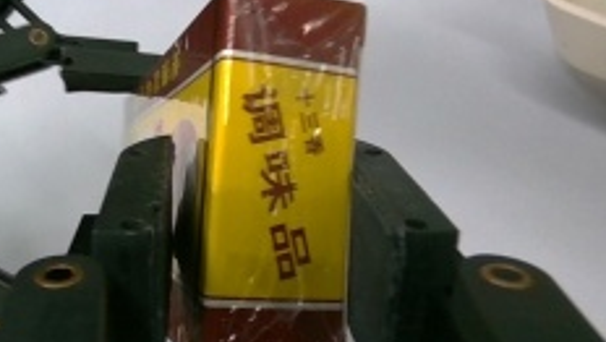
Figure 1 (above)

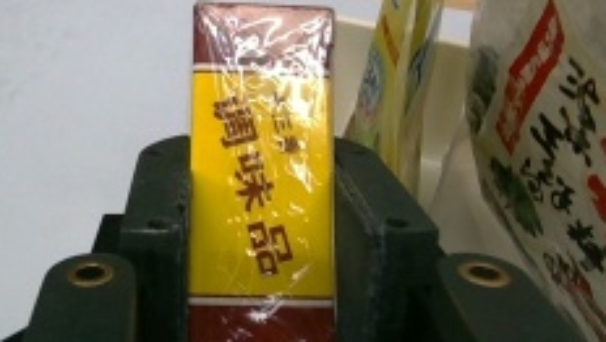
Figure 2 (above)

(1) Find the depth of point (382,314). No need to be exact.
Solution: 8 cm
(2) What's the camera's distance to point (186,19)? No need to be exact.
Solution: 43 cm
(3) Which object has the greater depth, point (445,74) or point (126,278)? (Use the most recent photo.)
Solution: point (445,74)
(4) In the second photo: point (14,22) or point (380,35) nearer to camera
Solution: point (380,35)
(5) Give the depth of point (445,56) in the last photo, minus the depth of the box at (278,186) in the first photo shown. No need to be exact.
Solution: 20 cm
